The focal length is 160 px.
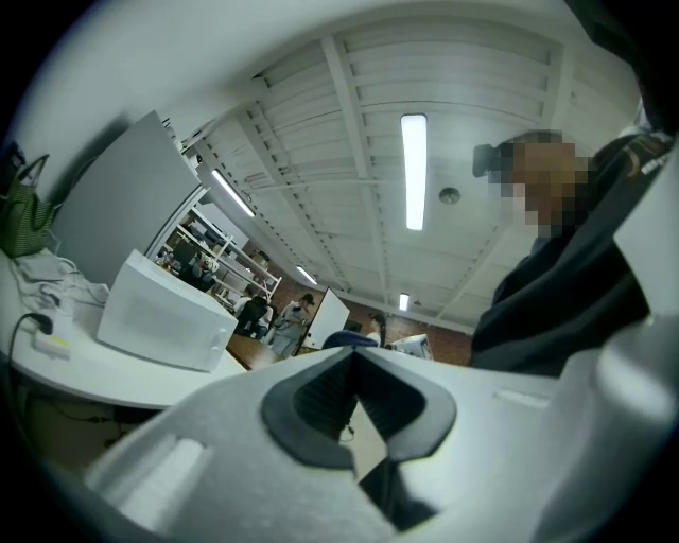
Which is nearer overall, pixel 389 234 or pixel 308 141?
pixel 308 141

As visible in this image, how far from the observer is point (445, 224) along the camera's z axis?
70.97 inches

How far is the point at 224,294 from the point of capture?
2822 mm

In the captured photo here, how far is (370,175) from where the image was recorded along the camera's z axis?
5.186 feet

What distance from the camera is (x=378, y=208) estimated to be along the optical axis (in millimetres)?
2047

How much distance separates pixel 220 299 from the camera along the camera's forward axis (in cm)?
270.5

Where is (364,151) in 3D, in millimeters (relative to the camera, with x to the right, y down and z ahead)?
(207, -1143, 1329)

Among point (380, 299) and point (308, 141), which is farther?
point (380, 299)

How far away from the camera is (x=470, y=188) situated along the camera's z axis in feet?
4.167

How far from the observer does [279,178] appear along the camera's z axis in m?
2.145

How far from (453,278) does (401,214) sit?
166.4 cm

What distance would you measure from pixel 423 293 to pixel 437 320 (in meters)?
1.389

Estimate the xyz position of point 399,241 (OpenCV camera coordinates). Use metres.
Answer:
(0.900, -0.452, 2.451)

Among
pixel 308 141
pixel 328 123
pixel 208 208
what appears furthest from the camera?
pixel 208 208

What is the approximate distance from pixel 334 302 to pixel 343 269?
2.056 metres

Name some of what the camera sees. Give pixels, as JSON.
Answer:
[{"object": "table", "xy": [85, 371]}, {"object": "microwave", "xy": [164, 318]}]

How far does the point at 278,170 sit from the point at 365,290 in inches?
155.29

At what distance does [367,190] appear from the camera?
169.1cm
